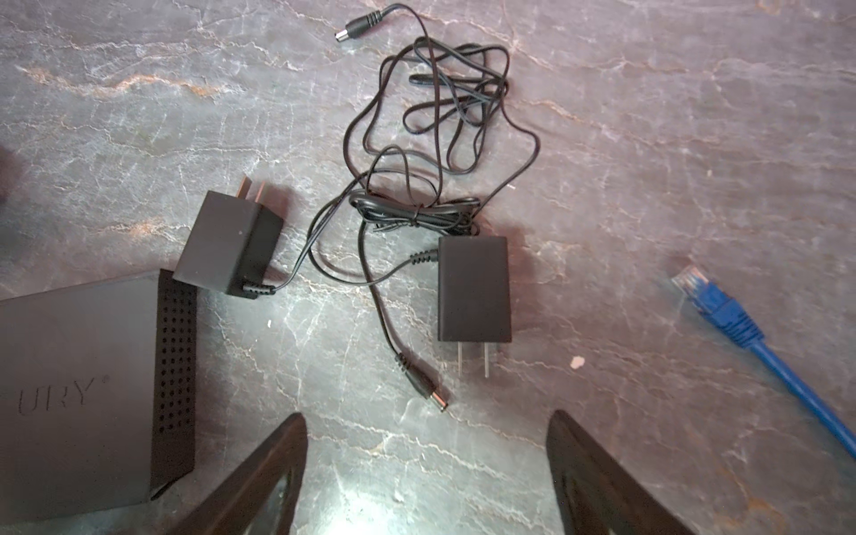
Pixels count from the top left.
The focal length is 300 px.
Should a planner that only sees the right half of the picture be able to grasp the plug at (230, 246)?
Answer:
no
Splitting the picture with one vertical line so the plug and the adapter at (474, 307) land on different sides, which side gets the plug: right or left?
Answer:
left
